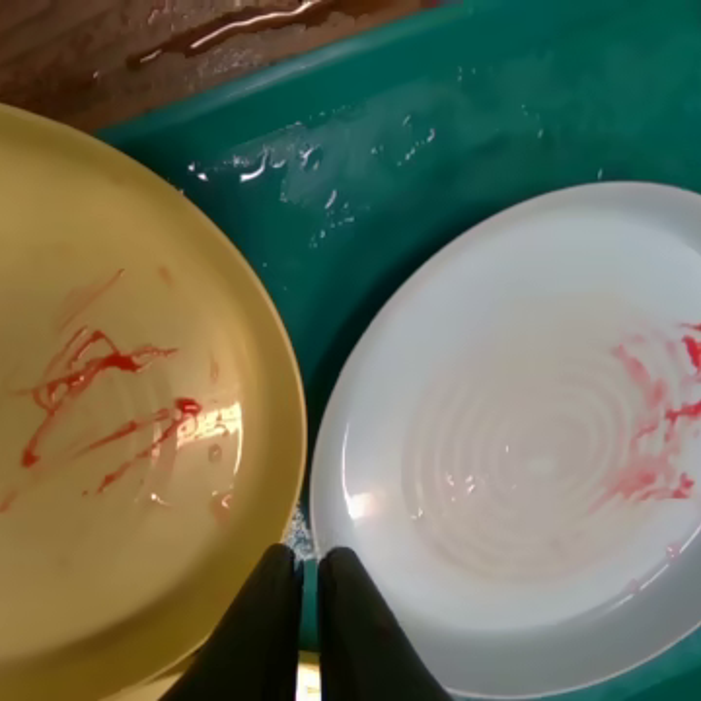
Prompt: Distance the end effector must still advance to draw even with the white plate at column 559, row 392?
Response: 5 inches.

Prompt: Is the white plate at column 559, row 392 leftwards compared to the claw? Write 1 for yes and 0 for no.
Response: 0

